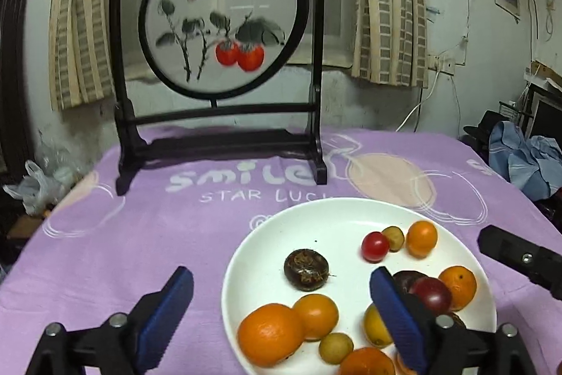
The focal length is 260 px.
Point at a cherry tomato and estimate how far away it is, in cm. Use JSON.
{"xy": [376, 244], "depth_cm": 24.5}
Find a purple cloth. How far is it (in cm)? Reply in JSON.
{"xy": [104, 249], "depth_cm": 25.6}
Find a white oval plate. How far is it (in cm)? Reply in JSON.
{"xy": [332, 227], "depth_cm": 29.2}
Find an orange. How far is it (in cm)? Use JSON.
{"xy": [270, 334], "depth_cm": 13.9}
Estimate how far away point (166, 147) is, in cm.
42.0
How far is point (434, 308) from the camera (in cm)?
15.1
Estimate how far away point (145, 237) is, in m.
0.281
